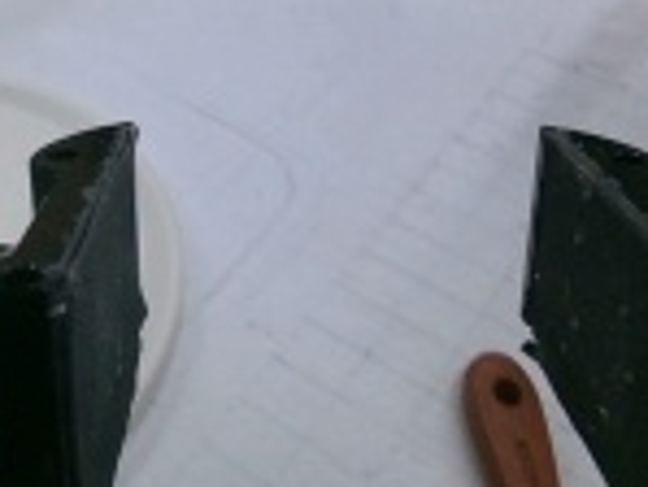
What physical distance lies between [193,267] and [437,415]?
0.318 ft

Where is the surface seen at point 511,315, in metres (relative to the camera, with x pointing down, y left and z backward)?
(0.024, -0.064, -0.340)

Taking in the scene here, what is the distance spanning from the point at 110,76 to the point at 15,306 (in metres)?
0.341

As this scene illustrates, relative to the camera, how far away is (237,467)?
287mm

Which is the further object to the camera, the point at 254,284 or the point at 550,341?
the point at 254,284

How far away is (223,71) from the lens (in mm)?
409

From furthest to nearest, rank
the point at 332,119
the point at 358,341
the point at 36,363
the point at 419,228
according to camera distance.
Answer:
the point at 332,119 → the point at 419,228 → the point at 358,341 → the point at 36,363

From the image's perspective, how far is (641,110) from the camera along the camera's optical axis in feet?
1.401

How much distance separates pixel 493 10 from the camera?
46.6 centimetres

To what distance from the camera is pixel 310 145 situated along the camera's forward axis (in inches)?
15.16

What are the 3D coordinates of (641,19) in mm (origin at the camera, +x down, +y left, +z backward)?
(-113, -158, -478)

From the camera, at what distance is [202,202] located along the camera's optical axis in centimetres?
35.6

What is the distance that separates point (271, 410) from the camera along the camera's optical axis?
302mm

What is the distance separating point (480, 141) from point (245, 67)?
0.106m

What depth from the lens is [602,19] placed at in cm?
47.4

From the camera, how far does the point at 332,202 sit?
0.365 metres

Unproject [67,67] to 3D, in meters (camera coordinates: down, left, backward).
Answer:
(-0.076, 0.111, -0.397)

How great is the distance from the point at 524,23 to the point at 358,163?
0.453 ft

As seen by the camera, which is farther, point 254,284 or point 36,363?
point 254,284

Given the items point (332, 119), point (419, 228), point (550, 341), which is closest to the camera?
point (550, 341)

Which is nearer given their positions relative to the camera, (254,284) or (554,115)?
(254,284)

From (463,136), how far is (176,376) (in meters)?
0.166

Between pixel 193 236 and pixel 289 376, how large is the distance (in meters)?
0.067
